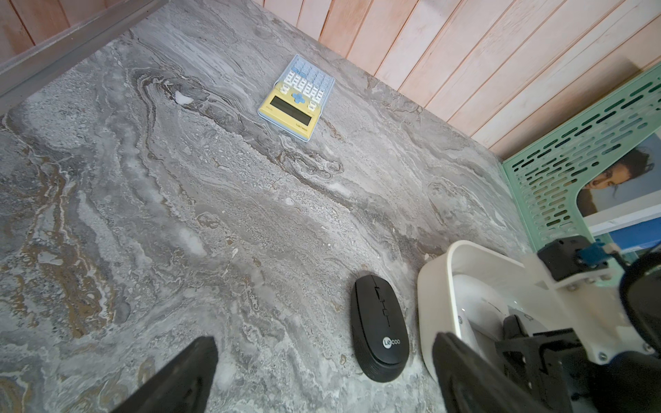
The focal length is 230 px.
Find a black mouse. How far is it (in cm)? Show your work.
Pixel: (379, 333)
Edges: (351, 332), (405, 324)
Size in the image = sqrt((405 - 351)**2 + (332 - 324)**2) = 55 px
Actual size ~ 5.7 cm
Distance = focal length * actual size / size in the image = 230 * 5.7 / 55 = 23.8 cm
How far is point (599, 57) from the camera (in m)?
0.430
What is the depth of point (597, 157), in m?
0.423
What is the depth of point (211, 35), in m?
0.358
